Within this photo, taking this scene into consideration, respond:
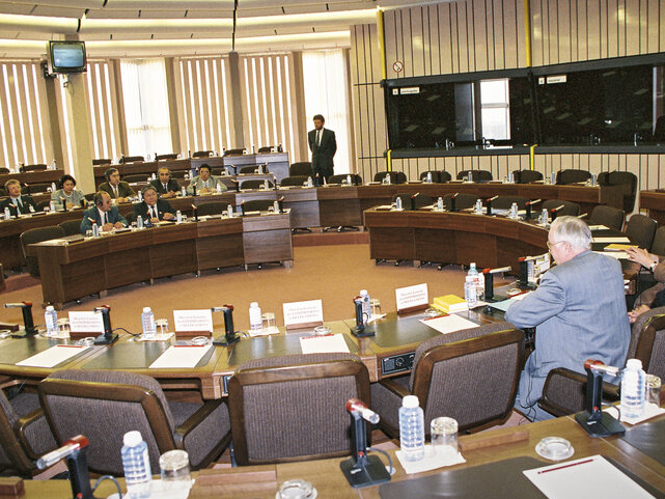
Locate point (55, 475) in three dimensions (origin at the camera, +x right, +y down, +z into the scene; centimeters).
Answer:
(-142, 116, 342)

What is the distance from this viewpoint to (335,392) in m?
2.50

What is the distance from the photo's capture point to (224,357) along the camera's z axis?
3.35 meters

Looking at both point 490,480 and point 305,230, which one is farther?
point 305,230

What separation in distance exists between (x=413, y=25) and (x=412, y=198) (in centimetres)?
503

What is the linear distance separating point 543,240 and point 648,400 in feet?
13.2

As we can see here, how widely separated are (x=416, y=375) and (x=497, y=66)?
9683 millimetres

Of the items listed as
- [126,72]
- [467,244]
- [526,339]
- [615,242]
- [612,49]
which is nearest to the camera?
[526,339]

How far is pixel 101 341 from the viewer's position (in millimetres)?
3783

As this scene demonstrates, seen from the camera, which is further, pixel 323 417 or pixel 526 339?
pixel 526 339

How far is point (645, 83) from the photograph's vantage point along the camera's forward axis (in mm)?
9518

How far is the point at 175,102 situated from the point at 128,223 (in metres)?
7.73

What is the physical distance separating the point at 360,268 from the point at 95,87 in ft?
31.1

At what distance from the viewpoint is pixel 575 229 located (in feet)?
10.3

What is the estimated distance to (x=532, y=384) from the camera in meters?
3.25

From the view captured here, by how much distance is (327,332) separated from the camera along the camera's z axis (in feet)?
11.9

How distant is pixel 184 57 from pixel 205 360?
44.0 feet

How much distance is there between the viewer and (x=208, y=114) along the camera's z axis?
51.8 ft

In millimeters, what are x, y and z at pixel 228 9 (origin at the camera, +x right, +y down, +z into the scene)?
(-1649, -3814, 10547)

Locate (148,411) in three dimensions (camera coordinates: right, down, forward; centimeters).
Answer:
(-67, 59, 243)

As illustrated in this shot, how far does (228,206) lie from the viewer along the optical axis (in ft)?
28.9

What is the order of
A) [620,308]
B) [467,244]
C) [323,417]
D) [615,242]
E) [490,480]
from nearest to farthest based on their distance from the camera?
[490,480] → [323,417] → [620,308] → [615,242] → [467,244]
